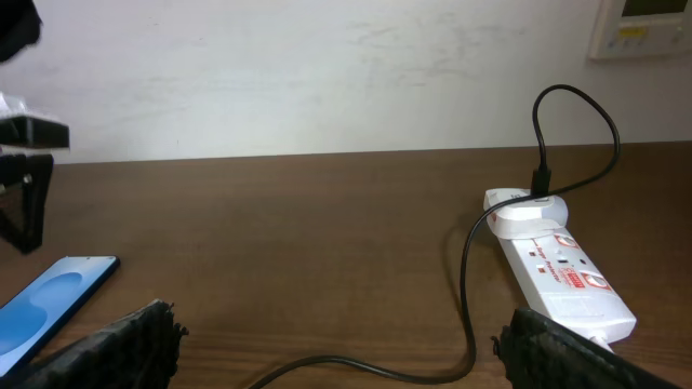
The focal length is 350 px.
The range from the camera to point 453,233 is 0.402 metres.
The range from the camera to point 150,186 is 0.562 metres.
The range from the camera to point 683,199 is 0.434 metres.
